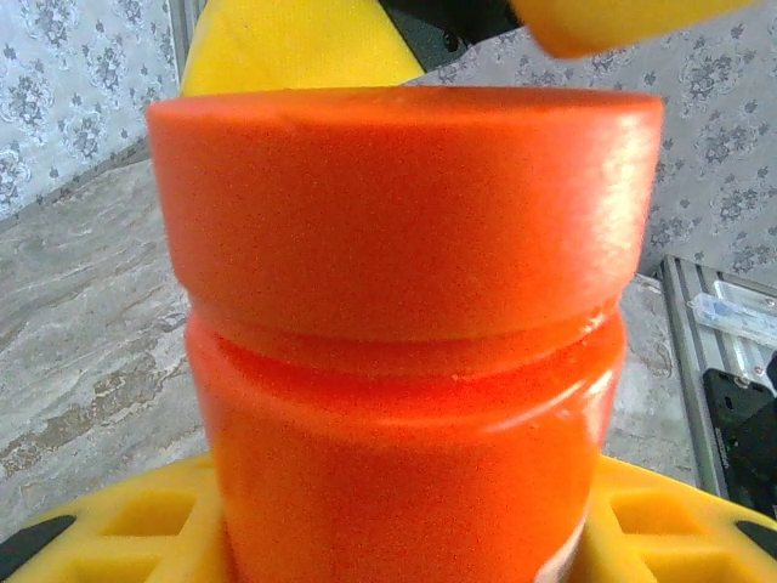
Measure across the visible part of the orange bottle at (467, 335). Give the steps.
Physical size ≈ 5.2 cm
Endpoints: (187, 335), (623, 335)
Size in pixels = 623 - 187 = 436 px
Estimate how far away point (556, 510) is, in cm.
5.4
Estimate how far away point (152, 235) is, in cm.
51.7
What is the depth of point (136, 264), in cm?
48.1
